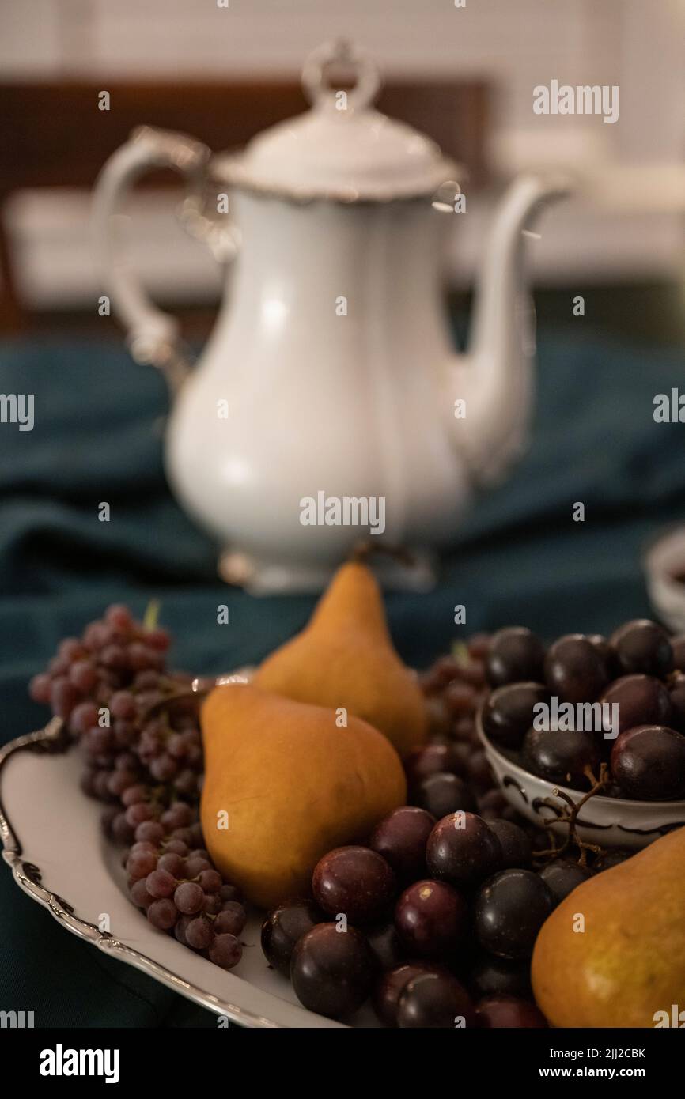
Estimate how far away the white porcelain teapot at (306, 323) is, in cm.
65.5
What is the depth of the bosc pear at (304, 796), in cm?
37.8
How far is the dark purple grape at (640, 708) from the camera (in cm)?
38.0
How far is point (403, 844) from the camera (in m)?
0.365
